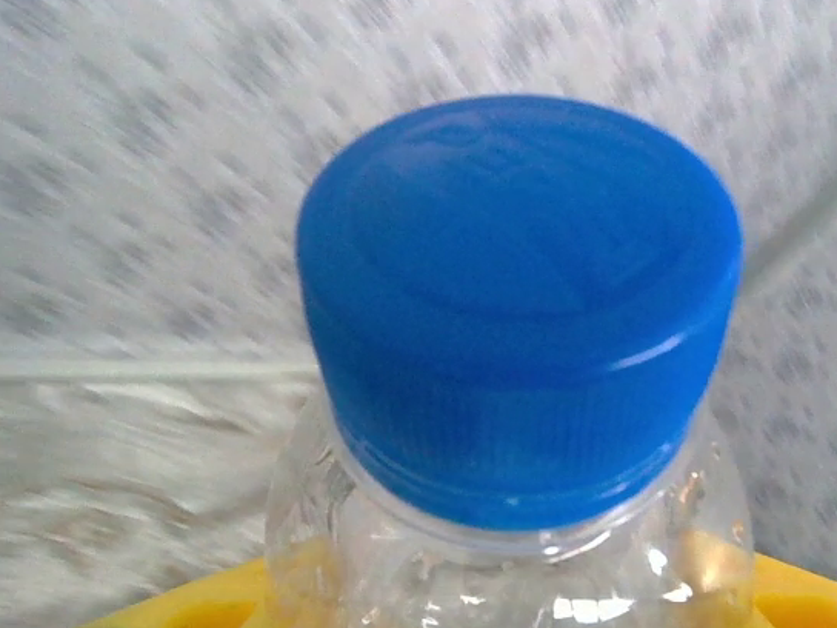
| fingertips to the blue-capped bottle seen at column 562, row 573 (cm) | 1 |
